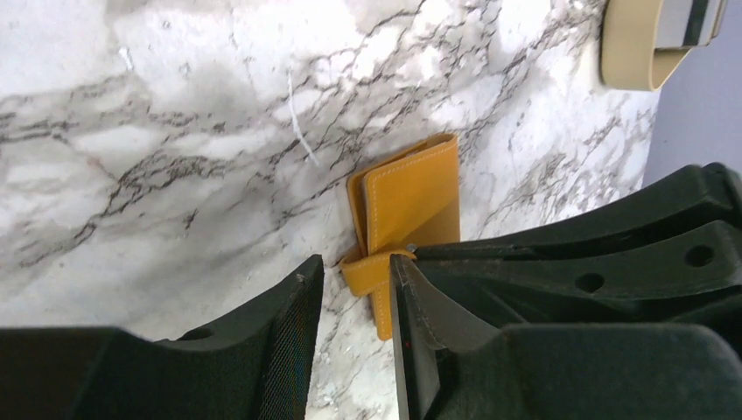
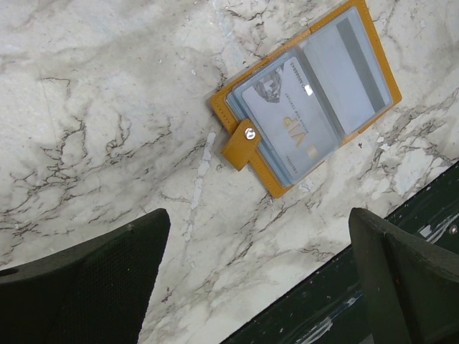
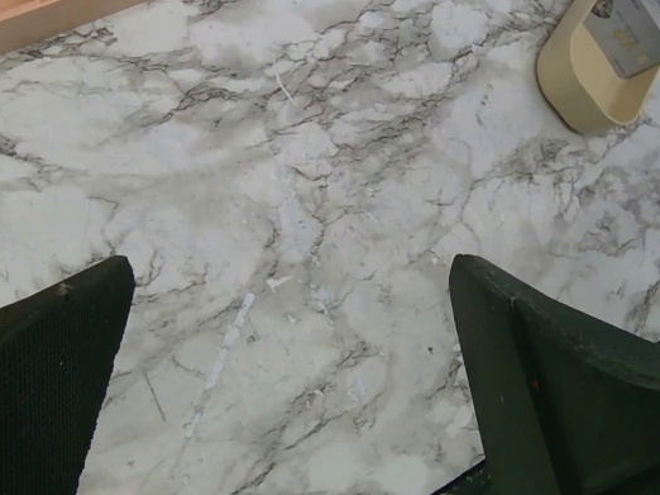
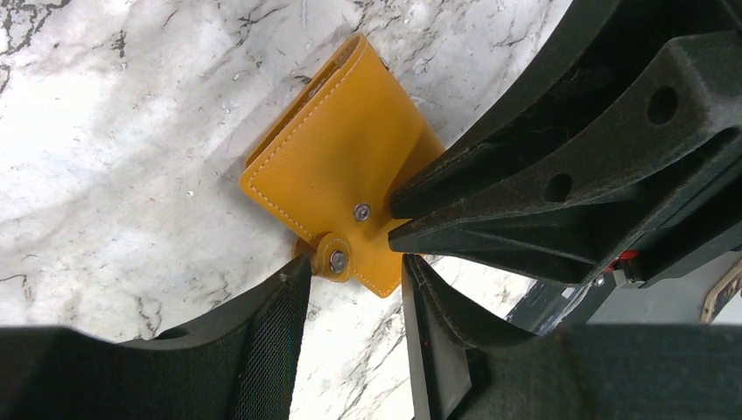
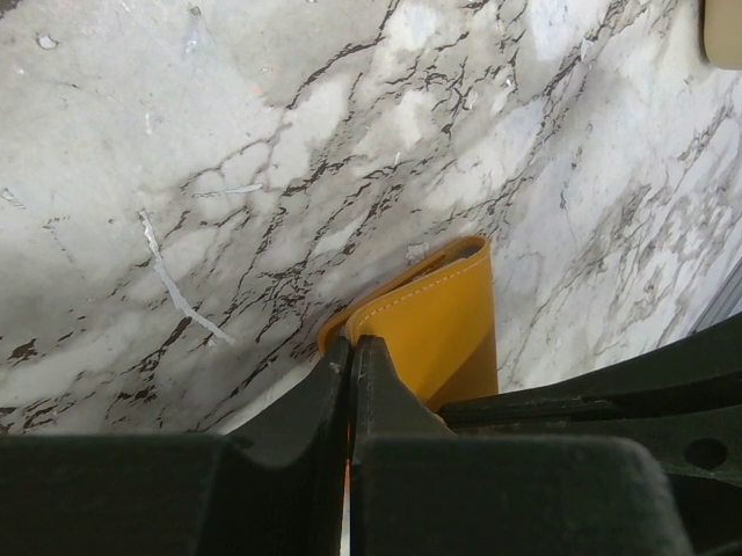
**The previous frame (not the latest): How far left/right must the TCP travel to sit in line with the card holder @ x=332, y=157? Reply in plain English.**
Estimate: 0.9 centimetres left.

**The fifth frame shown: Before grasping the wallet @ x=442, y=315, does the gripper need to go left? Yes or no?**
no

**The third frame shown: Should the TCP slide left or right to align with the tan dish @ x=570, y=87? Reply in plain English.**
That's right.

